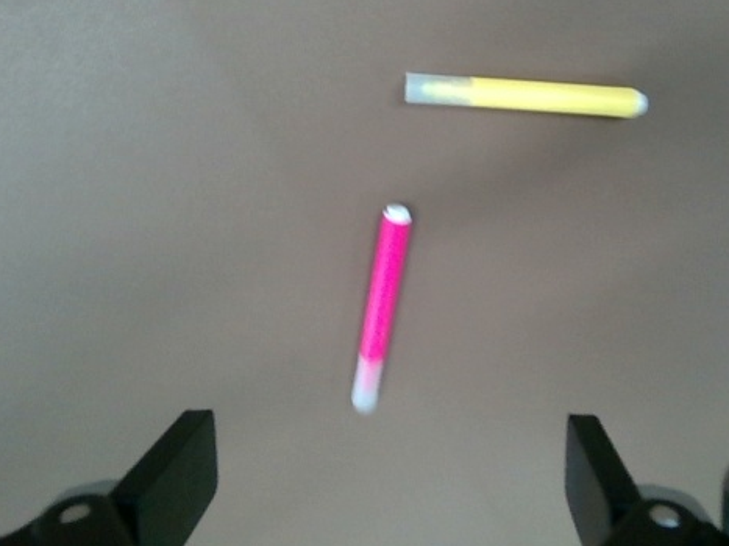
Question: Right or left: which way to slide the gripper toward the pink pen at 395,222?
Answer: left

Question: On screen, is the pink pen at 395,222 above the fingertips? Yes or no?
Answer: yes

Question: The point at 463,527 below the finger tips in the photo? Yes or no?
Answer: yes

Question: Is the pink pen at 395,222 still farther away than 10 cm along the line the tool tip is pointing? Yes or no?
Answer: yes

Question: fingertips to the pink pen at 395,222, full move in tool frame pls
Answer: 1.0 cm to the left / 3.1 cm up / 18.4 cm forward

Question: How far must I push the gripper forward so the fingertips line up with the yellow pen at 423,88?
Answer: 17.0 cm

